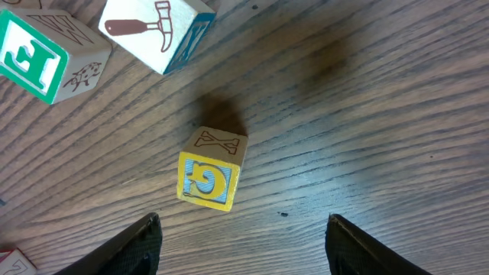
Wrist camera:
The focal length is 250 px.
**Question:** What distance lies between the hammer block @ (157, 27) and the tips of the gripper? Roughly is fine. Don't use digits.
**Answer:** Eight centimetres

